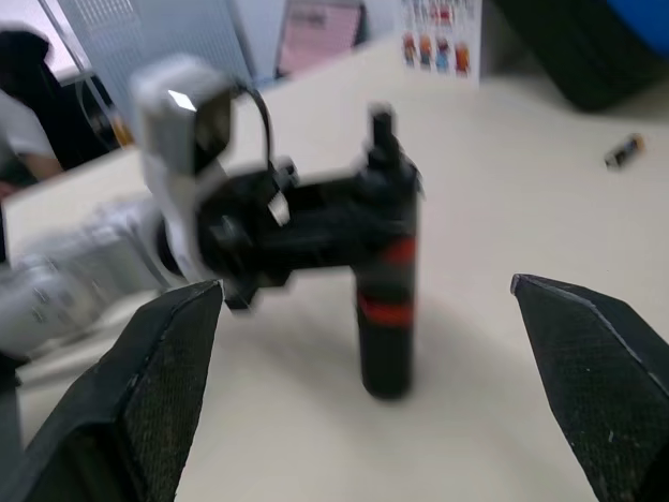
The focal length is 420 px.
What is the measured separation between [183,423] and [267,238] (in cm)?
13.0

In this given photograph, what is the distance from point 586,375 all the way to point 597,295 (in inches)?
0.59

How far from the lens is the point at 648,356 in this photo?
0.209ft

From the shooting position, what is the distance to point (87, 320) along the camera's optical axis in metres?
0.25

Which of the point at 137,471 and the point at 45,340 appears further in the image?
the point at 45,340

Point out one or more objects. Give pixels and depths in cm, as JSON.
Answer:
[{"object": "screwdriver", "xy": [387, 308], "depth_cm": 21.0}]

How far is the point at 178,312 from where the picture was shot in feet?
0.25

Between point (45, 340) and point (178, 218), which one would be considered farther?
point (45, 340)

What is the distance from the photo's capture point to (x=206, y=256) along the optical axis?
20.4 centimetres

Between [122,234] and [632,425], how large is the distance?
0.24 m

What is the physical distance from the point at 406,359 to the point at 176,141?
0.16 meters

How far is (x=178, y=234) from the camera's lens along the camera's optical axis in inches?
7.86

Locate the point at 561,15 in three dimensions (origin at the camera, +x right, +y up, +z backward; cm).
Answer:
(22.2, 23.1, -41.8)

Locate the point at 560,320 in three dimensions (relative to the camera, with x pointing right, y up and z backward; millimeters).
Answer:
(44, -14, -84)

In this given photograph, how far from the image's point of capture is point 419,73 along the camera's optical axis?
0.67m

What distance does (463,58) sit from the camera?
595 millimetres

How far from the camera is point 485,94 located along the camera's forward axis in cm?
56.0

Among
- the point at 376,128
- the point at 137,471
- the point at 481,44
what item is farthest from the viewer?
the point at 481,44
